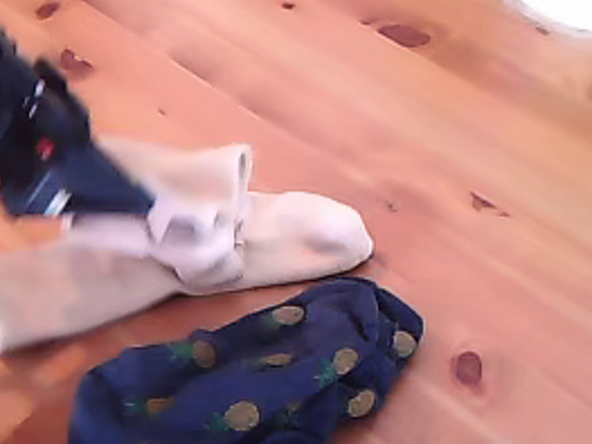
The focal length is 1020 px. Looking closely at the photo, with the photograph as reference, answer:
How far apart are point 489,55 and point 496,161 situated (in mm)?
124

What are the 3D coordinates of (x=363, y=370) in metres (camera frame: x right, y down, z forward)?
(0.032, 0.070, 0.476)

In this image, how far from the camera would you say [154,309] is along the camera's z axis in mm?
537

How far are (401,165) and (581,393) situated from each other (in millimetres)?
197

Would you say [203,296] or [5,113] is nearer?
[5,113]

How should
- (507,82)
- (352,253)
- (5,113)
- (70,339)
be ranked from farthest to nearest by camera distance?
(507,82) → (352,253) → (70,339) → (5,113)

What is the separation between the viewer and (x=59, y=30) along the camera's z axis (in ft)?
2.43

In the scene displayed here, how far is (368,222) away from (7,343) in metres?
0.22

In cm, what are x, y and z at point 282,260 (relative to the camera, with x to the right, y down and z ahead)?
(-0.7, 2.1, 55.7)

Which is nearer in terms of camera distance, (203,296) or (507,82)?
(203,296)

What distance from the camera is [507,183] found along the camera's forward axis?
2.100 ft

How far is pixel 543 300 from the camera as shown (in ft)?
1.85

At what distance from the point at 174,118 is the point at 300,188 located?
10.4 cm

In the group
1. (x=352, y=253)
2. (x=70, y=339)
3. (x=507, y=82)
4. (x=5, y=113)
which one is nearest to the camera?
(x=5, y=113)

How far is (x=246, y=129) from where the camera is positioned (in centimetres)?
66.5

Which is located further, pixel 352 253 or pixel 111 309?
pixel 352 253

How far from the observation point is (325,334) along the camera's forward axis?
0.47 m

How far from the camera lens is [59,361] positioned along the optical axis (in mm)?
506

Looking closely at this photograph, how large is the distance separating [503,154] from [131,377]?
320 millimetres

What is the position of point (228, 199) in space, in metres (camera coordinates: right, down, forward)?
(-0.035, -0.012, 0.536)

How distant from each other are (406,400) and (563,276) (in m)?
0.14

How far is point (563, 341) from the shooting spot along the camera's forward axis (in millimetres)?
541

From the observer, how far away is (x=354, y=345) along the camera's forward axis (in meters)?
0.47
